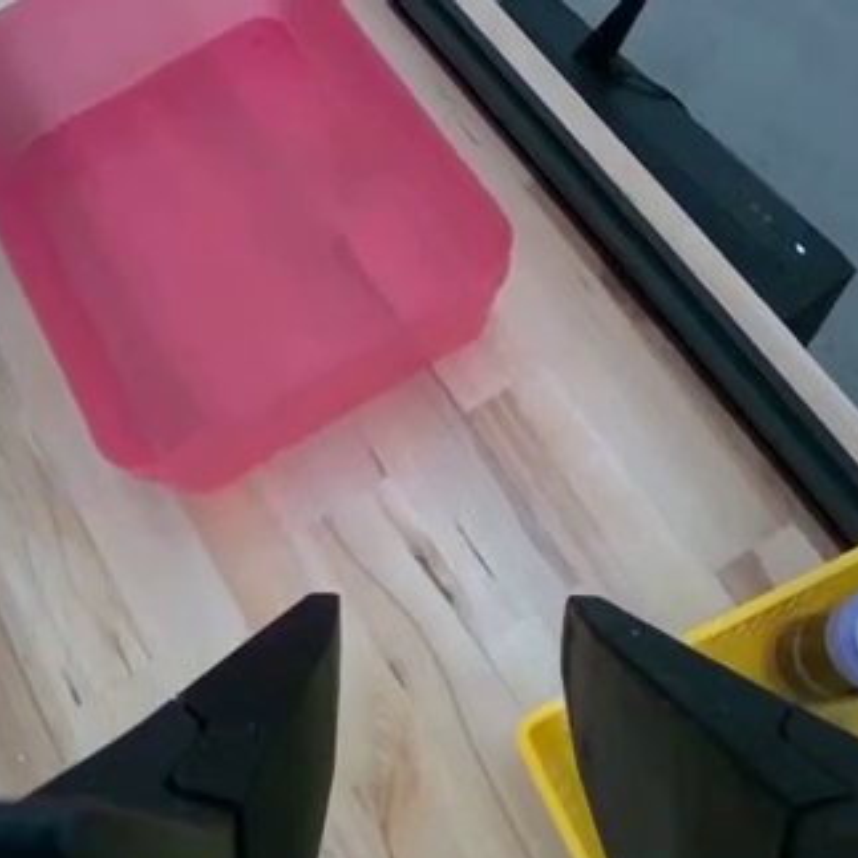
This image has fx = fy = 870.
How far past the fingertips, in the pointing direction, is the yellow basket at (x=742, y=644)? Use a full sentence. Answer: The approach-axis offset between the TCP and the yellow basket at (x=742, y=644) is 0.188 m.
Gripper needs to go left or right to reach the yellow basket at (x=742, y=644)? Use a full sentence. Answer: The side of the gripper that the yellow basket at (x=742, y=644) is on is the right.
